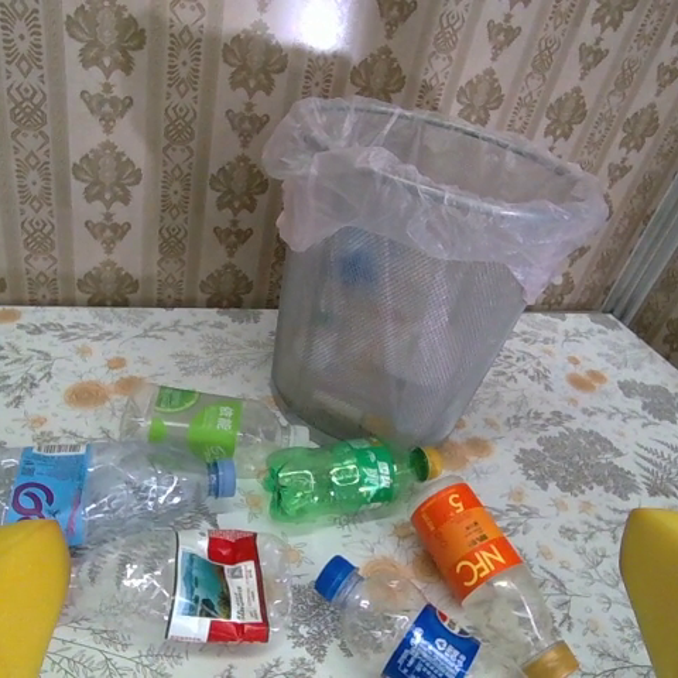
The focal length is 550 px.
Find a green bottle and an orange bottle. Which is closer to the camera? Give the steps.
Green bottle: at (355, 476), depth ≈ 45.2 cm
Orange bottle: at (486, 575), depth ≈ 40.2 cm
Depths: 40.2 < 45.2
Closer to the camera: orange bottle
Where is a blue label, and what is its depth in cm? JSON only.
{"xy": [50, 486], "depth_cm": 39.0}
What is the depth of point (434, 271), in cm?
39.9
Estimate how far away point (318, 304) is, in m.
0.457
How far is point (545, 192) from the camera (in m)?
0.505
